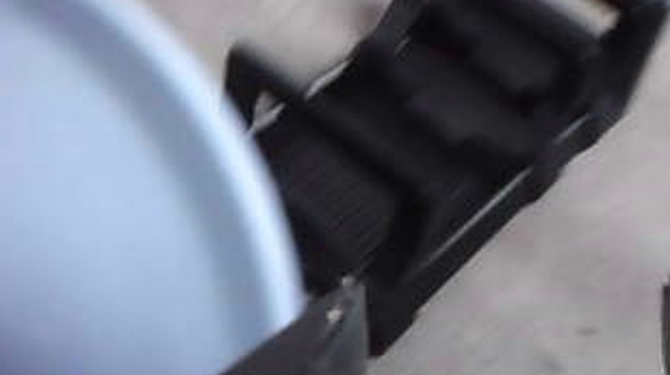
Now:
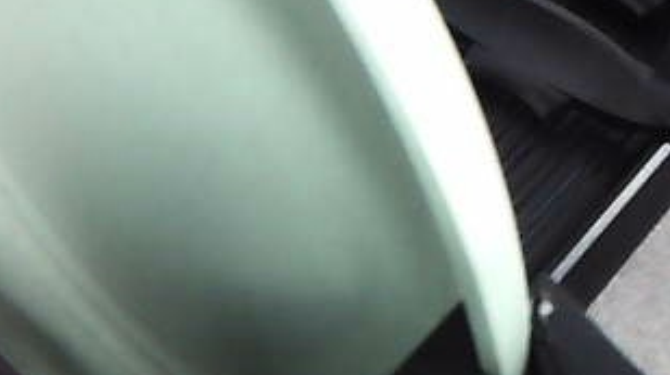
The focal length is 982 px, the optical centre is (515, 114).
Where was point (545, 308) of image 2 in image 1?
on the gripper
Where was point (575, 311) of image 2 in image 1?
on the gripper
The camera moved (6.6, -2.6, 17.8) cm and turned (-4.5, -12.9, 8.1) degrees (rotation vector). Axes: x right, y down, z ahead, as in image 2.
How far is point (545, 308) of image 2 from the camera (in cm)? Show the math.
In image 1: it moves with the camera, so can't triangulate
Estimated depth ≈ 12.0 cm
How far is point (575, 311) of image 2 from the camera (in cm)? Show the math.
In image 1: it moves with the camera, so can't triangulate
Estimated depth ≈ 12.0 cm
